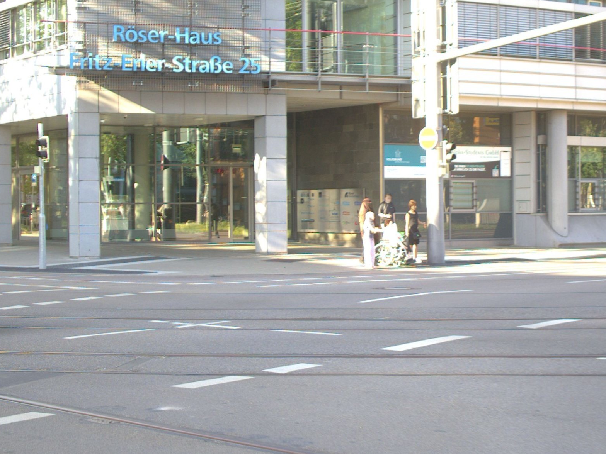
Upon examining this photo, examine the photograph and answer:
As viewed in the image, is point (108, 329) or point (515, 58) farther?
point (515, 58)

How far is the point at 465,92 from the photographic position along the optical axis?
115 ft

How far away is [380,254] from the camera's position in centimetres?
3285

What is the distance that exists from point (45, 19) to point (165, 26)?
4.29 m

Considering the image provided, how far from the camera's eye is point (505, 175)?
41765 mm

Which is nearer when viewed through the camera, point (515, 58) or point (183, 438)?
point (183, 438)

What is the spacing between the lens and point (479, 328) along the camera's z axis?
593 inches

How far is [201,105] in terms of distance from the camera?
1429 inches

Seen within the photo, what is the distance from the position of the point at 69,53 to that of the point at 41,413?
25.9 m

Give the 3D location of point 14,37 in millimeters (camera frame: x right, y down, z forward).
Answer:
(-8837, -5761, 40416)

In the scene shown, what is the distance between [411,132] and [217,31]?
7.57m

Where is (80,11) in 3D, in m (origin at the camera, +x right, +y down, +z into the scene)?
(-6.00, -5.78, 35.74)

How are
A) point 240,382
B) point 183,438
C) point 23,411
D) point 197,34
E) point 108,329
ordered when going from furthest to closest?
1. point 197,34
2. point 108,329
3. point 240,382
4. point 23,411
5. point 183,438

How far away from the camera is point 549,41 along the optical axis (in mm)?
39798

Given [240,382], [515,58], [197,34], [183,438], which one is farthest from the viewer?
[515,58]

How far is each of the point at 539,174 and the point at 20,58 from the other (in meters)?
16.4

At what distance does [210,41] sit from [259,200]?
9.11 meters

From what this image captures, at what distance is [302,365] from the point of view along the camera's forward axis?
1190 cm

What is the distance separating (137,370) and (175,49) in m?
24.4

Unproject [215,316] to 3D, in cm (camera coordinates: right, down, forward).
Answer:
(-112, 114, 1696)

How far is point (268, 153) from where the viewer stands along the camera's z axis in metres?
37.4

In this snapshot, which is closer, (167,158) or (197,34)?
(197,34)

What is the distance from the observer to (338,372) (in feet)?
37.1
